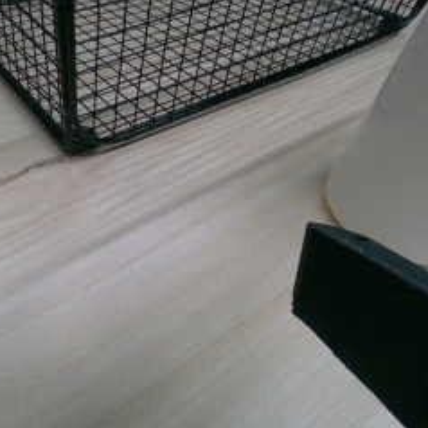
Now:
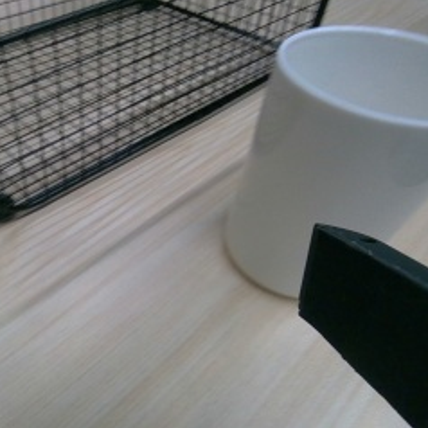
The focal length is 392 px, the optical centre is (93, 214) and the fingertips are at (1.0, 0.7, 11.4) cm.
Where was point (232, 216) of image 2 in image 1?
[334, 175]
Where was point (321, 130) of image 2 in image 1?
out of view
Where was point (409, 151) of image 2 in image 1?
out of view
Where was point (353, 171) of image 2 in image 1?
out of view
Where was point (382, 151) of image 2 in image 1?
out of view
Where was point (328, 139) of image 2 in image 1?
out of view
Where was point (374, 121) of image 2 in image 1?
out of view
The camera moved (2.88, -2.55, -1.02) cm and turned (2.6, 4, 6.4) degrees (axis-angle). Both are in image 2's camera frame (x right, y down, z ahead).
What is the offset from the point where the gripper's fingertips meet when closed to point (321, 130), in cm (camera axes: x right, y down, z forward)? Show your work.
In image 1: out of view, so can't triangulate
Estimated depth: about 12.6 cm
Right of the camera = (x - centre x) * depth / focal length = (321 - 93) * 12.6 / 392 = 7.3 cm
Down from the camera = (y - centre y) * depth / focal length = (130 - 214) * 12.6 / 392 = -2.7 cm
Offset = (right, down, depth) - fingertips = (7.3, -2.7, 12.6) - (1.0, 0.7, 11.4) = (6.3, -3.4, 1.2) cm
Is that point where the fingertips would close? no
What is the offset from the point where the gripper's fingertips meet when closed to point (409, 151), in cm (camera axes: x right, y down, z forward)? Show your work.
In image 1: out of view, so can't triangulate
Estimated depth: about 11.6 cm
Right of the camera: about 9.5 cm
Down from the camera: about -1.9 cm
Offset = (right, down, depth) - fingertips = (9.5, -1.9, 11.6) - (1.0, 0.7, 11.4) = (8.5, -2.6, 0.2) cm
Is that point where the fingertips would close? no
